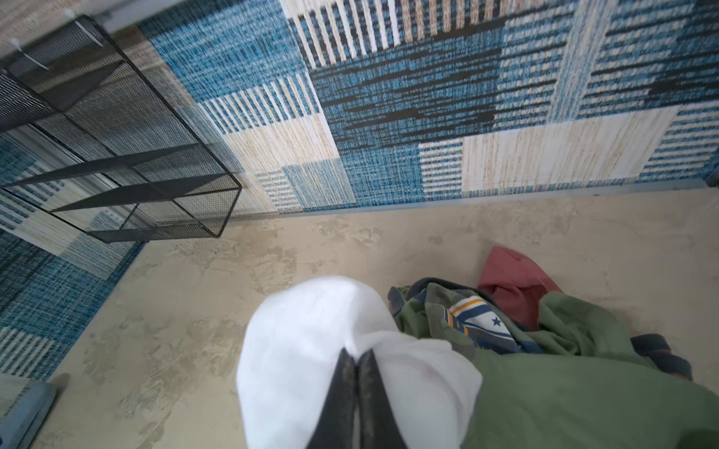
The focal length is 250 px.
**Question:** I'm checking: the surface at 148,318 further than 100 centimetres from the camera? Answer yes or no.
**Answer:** No.

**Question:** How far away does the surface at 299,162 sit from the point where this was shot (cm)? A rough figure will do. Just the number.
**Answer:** 49

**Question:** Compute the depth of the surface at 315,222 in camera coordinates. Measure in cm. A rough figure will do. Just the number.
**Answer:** 54

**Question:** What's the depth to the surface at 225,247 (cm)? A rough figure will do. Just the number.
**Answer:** 57

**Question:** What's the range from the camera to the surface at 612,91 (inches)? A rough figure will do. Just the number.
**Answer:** 13

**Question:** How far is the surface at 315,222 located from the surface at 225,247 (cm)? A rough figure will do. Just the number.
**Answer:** 22

